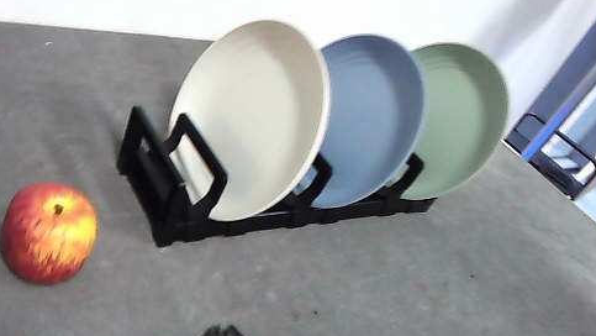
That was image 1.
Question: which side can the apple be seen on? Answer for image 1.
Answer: left

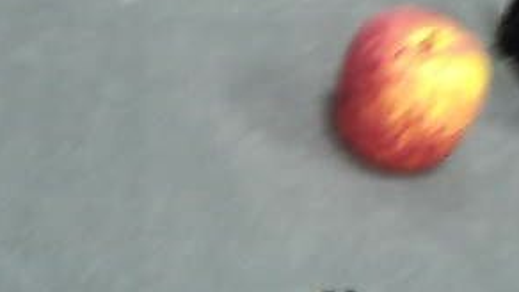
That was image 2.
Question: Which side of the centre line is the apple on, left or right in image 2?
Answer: right

